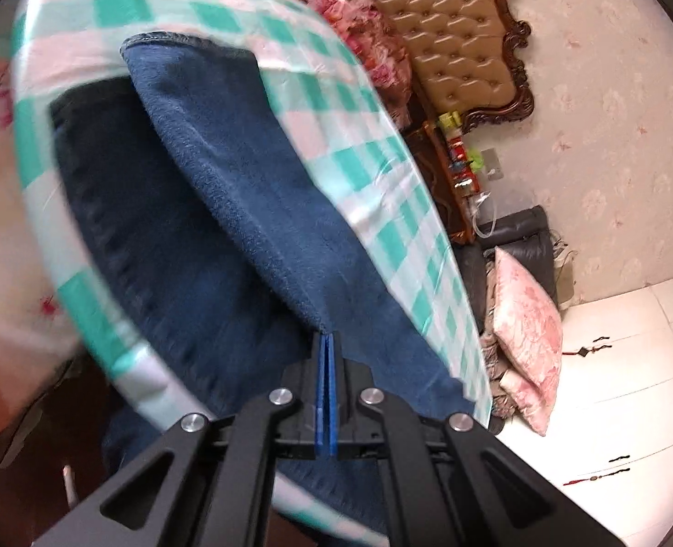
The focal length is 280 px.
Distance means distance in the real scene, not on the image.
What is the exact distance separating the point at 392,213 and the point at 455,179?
933 millimetres

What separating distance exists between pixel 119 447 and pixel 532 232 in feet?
5.308

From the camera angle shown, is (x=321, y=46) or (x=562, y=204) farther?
(x=562, y=204)

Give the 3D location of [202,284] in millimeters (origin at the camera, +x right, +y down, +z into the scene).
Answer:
(-78, 7, 153)

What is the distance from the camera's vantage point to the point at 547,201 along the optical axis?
4.097ft

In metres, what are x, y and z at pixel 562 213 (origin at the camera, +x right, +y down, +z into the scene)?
(1.325, -0.346, 1.231)

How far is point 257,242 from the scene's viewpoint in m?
0.143

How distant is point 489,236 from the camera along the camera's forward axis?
1.262 m

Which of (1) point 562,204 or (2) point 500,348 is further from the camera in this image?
(1) point 562,204

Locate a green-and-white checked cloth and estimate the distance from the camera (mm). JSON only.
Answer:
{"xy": [376, 165], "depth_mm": 402}

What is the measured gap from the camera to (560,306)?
4.131ft

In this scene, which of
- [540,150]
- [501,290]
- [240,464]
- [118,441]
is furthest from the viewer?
[540,150]

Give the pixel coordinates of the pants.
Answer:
(246, 225)

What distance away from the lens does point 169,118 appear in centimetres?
12.1

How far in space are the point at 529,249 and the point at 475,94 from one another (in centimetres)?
82.0

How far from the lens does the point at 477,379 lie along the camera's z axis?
65.5 cm

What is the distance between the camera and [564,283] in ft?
3.988

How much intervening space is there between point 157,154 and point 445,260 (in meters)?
0.569

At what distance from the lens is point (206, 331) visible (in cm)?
14.8
